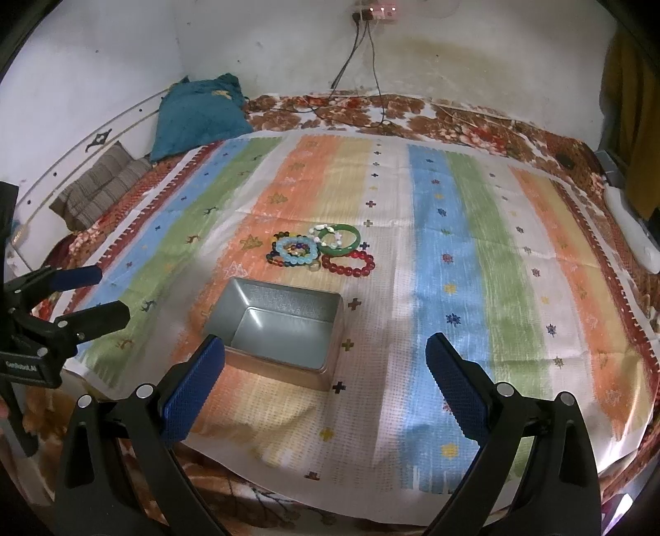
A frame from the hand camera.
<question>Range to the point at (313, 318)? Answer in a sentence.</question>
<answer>The point at (313, 318) appears at a camera distance of 31.7 cm.</answer>
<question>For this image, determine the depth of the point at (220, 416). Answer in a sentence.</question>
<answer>The point at (220, 416) lies at roughly 23.7 cm from the camera.</answer>
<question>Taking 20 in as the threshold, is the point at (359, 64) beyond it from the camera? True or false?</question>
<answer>true</answer>
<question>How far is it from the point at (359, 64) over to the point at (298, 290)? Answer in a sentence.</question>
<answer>The segment joining the point at (359, 64) and the point at (298, 290) has a length of 99.9 cm.</answer>
